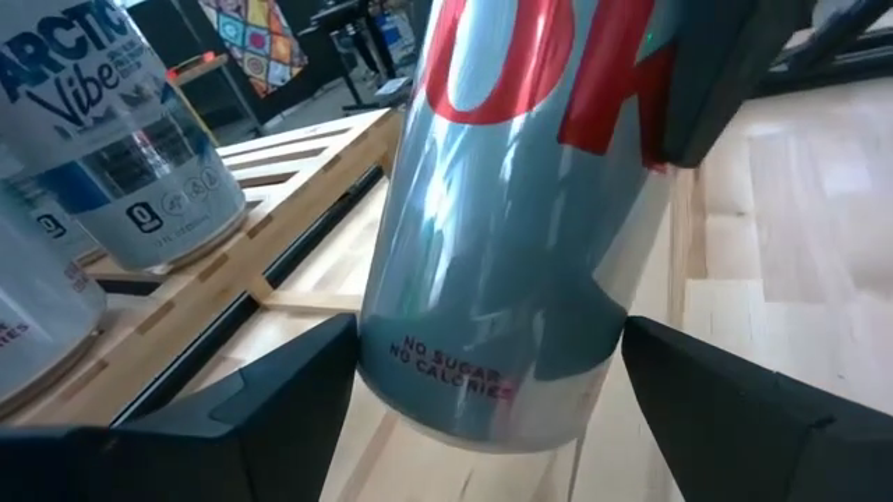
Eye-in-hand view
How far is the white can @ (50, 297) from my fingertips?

approx. 13.4 cm

